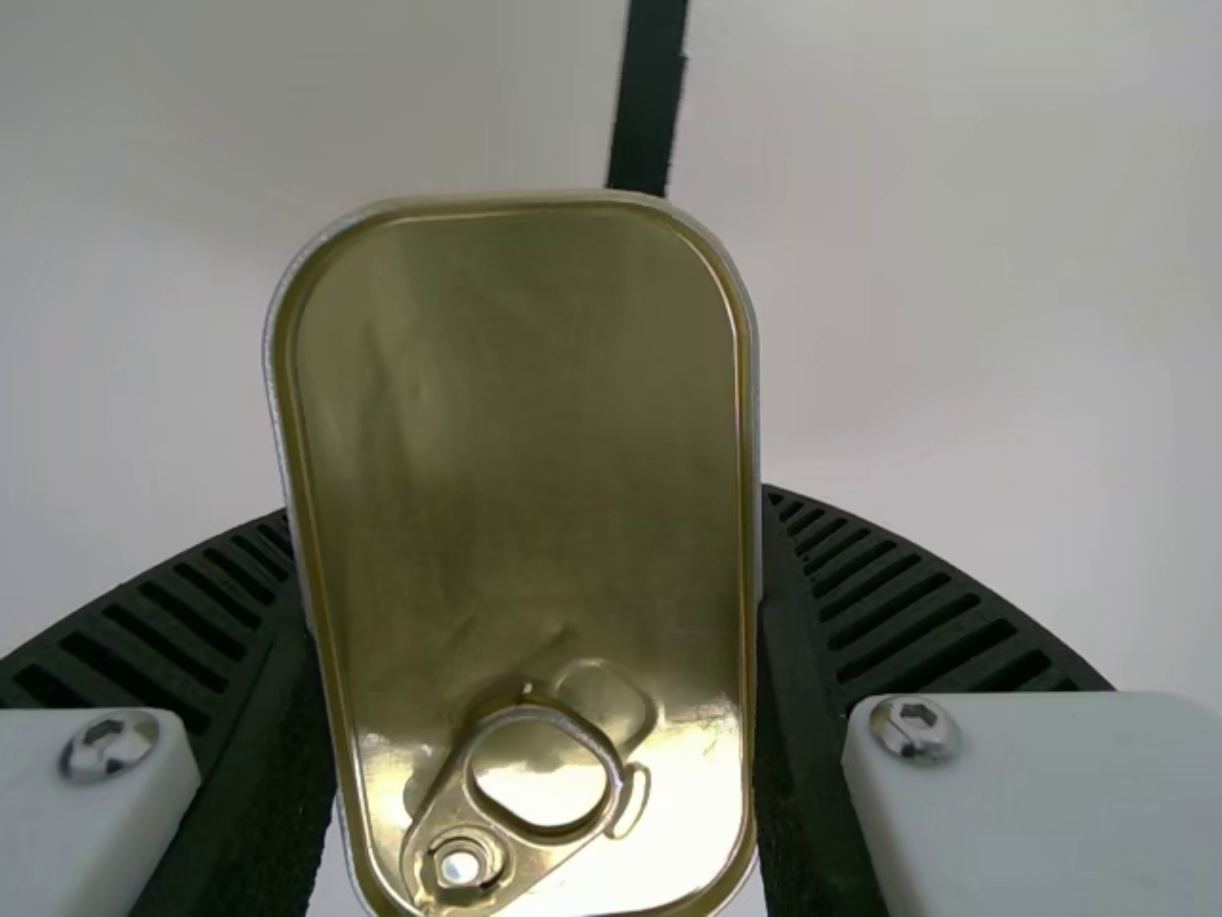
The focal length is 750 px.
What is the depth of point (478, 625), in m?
0.087
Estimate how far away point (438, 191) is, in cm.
21.8
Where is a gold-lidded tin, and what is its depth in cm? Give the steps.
Pixel: (510, 383)
Opposite edges: (299, 561), (757, 550)
Size in pixels = √((757 − 299)² + (561 − 550)²) = 458 px
Real size ≈ 5.3 cm
Depth = focal length × real size ÷ size in pixels = 750 × 5.3 ÷ 458 = 8.7 cm
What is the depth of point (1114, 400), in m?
0.267
